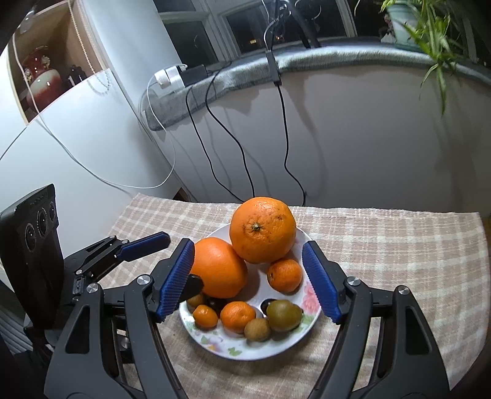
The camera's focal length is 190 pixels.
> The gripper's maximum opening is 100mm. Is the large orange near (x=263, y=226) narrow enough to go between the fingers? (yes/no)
Yes.
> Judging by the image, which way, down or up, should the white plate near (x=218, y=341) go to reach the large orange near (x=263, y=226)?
up
